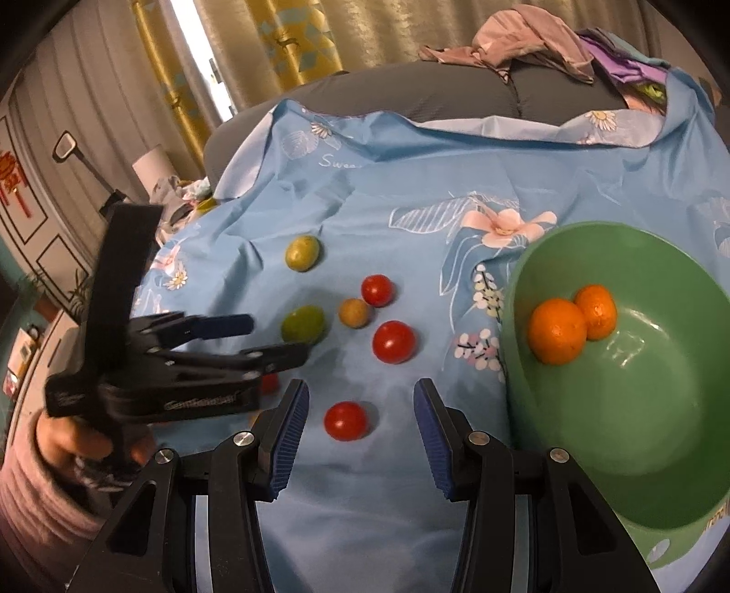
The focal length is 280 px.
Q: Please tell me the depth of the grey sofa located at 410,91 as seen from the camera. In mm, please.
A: 415 mm.
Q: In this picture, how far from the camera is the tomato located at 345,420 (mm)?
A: 167 mm.
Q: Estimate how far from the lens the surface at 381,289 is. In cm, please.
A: 23.8 cm.
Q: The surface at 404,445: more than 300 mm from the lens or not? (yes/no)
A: No.
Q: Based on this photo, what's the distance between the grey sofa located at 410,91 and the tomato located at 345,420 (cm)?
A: 56.3 cm.
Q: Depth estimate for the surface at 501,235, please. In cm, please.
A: 23.5 cm.
